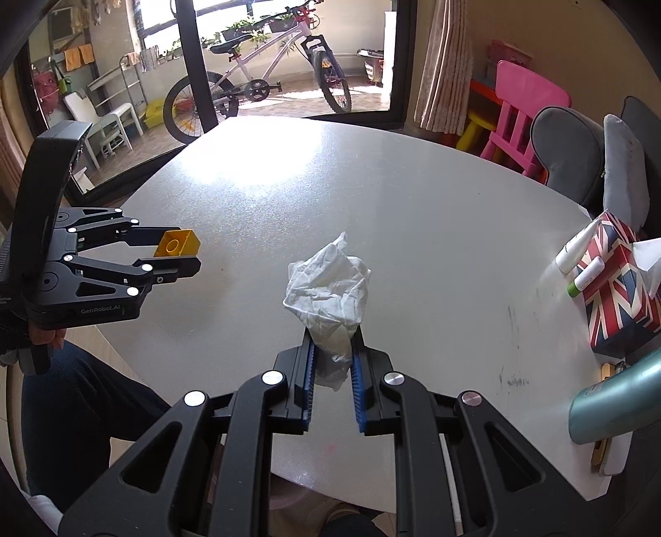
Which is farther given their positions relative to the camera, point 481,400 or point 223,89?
point 223,89

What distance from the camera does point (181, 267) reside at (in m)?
0.164

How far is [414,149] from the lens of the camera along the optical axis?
0.397m

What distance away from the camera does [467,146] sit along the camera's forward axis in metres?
1.144

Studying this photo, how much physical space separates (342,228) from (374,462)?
23.9 cm

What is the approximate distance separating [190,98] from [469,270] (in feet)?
5.560

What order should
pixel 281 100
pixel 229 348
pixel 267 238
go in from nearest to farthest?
pixel 229 348, pixel 267 238, pixel 281 100

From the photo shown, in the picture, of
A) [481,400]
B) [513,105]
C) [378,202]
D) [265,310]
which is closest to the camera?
[481,400]

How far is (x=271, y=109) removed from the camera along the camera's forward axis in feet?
5.440

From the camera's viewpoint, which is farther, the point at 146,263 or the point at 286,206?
the point at 286,206

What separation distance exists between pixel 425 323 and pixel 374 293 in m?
0.057

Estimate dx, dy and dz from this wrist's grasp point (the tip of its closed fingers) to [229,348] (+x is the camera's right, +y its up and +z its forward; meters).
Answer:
(-0.093, -0.036, 0.079)

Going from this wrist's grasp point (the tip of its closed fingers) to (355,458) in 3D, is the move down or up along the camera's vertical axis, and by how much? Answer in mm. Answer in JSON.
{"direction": "down", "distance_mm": 109}

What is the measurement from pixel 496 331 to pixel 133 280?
305mm

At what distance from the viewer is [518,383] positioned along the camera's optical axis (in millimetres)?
173

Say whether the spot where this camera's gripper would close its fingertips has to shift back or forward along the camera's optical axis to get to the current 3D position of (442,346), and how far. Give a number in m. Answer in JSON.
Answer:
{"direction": "forward", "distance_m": 0.074}

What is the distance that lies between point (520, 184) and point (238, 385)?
1.707 ft

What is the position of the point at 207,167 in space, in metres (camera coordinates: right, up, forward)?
(-0.220, 0.179, 0.390)

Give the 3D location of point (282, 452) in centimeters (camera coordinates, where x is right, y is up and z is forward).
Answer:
(-3.8, -14.3, 15.7)

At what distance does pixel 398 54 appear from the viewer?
98.0 cm

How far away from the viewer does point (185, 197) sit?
1.125ft

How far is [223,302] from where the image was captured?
0.236 meters

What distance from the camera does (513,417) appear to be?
6.11 inches

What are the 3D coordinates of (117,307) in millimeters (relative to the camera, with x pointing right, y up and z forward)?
(-122, -23, 105)

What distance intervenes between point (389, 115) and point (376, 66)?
1.088m

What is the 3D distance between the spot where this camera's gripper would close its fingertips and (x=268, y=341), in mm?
104
